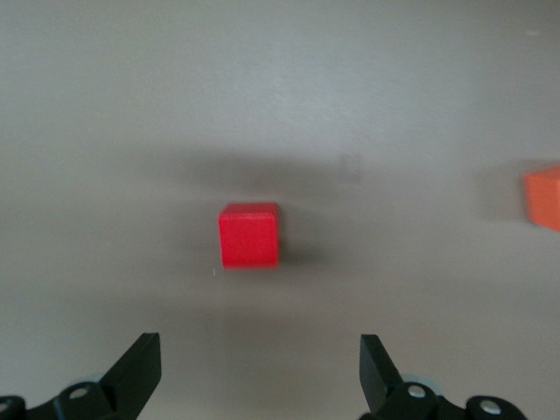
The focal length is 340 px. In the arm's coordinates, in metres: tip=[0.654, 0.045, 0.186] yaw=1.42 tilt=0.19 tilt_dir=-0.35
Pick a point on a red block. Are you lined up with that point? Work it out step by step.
Red block: at (248, 225)
Where the gripper would land: (276, 245)
Gap right in the picture ≈ -0.022 m
Gap up in the picture ≈ 0.019 m
Picture right, in the arm's axes = (cos(yaw), sin(yaw)) = (cos(1.42), sin(1.42)) = (0.150, 0.989)
Picture up, in the arm's axes = (-sin(yaw), cos(yaw)) = (-0.989, 0.150)
Move = gap right × picture right + gap up × picture up = -0.022 × (0.150, 0.989) + 0.019 × (-0.989, 0.150) = (-0.022, -0.019) m
Target = tip + move = (0.654, 0.045) + (-0.022, -0.019) = (0.632, 0.026) m
Distance to move = √((-0.022)² + (-0.019)²) = 0.029 m
Lined up (within 0.02 m)? 0.029 ≥ 0.02, so no
